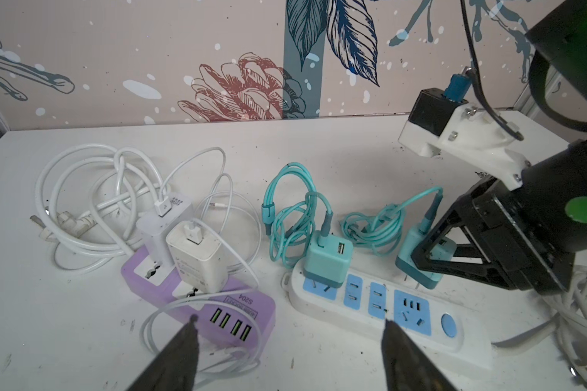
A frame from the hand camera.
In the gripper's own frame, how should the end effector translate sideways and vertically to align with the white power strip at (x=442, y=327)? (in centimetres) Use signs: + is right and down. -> [14.6, 13.5]
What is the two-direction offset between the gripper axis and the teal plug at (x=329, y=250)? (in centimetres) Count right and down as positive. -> [3.8, 7.1]
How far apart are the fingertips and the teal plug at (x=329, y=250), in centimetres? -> 15.0
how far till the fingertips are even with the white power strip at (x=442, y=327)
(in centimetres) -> 9.9
